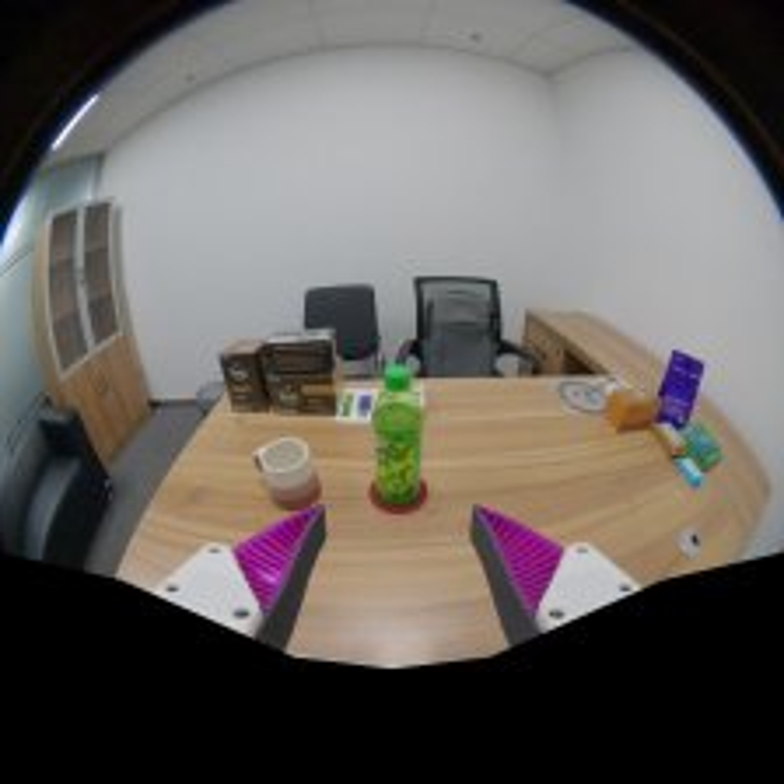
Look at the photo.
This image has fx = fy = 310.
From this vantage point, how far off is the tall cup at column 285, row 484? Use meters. 0.387 meters
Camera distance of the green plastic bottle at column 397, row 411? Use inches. 13.5 inches
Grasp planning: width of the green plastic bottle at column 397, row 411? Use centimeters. 4.9 centimeters
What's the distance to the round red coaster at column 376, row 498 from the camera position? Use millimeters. 427 millimeters
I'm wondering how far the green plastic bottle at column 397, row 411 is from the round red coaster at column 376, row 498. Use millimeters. 162 millimeters
